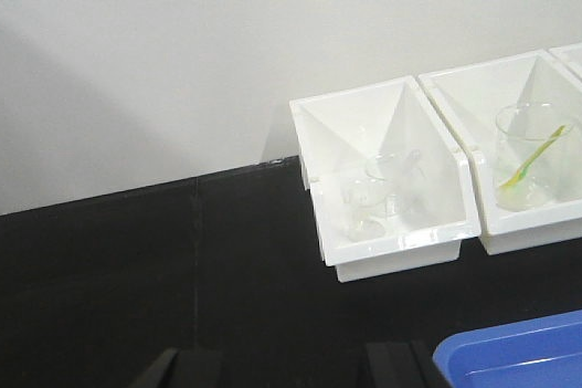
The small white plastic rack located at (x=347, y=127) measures 152 mm across.
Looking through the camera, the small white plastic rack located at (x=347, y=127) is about 680 mm away.
